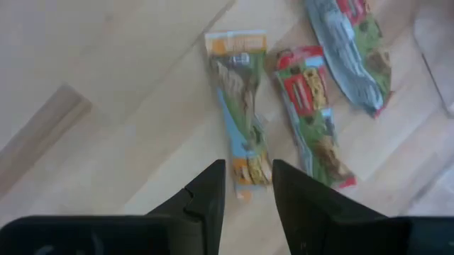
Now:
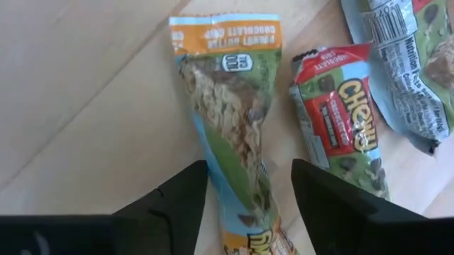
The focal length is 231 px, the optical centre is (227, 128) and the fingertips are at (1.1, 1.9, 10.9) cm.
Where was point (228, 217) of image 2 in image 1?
[235, 147]
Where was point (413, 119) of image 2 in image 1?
[361, 93]
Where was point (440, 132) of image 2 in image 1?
[378, 102]
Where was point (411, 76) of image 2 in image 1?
[356, 65]
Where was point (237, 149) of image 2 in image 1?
[241, 105]
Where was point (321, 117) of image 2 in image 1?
[293, 90]
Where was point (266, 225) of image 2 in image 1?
[257, 151]
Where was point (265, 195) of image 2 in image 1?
[257, 134]
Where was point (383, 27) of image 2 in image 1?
[334, 35]
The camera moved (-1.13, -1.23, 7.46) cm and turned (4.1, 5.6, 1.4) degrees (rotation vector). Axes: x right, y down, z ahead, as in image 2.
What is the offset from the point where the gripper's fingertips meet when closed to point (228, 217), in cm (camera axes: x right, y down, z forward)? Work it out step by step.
Same point in image 1: (235, 147)
Lens distortion: small
Without the rotation = (235, 147) rotated by (-4.1, -5.6, -1.4) degrees = (213, 164)
Parallax in y = 164 - 217 = -53 px
Pixels from centre = 164 - 128 = 36 px
Depth = (focal length * move down - pixels from centre * move ahead) / parallax = (231 * (-1.23) - 36 * 7.46) / (-53) = (-284.13 - 268.56) / (-53) = -552.69 / (-53) = 10.4 cm
Right of the camera = (x - centre x) * depth / focal length = (228 - 227) * 10.4 / 231 = 0.0 cm
Down from the camera = (y - centre y) * depth / focal length = (217 - 128) * 10.4 / 231 = 4.0 cm
From the fingertips = (right, down, depth) - fingertips = (0.0, 4.0, 10.4) - (1.1, 1.9, 10.9) = (-1.1, 2.1, -0.5) cm
Between the fingers? no
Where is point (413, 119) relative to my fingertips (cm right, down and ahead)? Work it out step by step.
Same point in image 1: (361, 93)
Lens distortion: small
Without the rotation = (361, 93) rotated by (-4.1, -5.6, -1.4) degrees = (331, 108)
Parallax in x = 331 - 413 = -82 px
Pixels from centre = 331 - 227 = 104 px
Depth = (focal length * move right - pixels from centre * move ahead) / parallax = (231 * (-1.13) - 104 * 7.46) / (-82) = (-261.03 - 775.84) / (-82) = -1036.87 / (-82) = 12.6 cm
Right of the camera = (x - centre x) * depth / focal length = (413 - 227) * 12.6 / 231 = 10.1 cm
Down from the camera = (y - centre y) * depth / focal length = (119 - 128) * 12.6 / 231 = -0.5 cm
From the fingertips = (right, down, depth) - fingertips = (10.1, -0.5, 12.6) - (1.1, 1.9, 10.9) = (9.0, -2.4, 1.7) cm
Between the fingers? no
